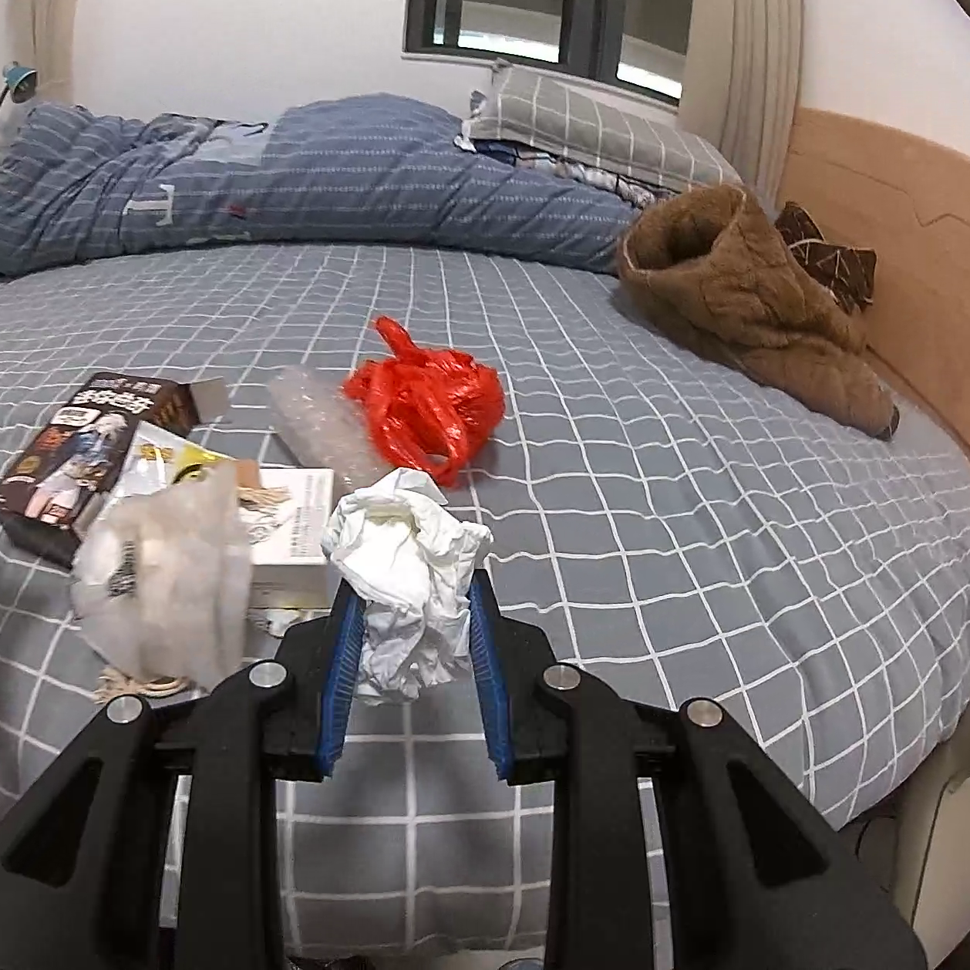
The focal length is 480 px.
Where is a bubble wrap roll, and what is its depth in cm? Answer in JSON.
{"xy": [316, 423], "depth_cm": 29.0}
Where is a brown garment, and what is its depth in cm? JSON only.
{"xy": [748, 300], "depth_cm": 47.4}
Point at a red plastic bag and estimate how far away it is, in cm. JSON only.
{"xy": [432, 400], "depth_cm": 24.3}
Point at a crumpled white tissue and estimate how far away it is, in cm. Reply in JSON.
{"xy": [409, 577], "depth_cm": 10.6}
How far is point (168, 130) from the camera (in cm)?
77.1
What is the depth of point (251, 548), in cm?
19.9
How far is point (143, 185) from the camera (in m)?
0.716
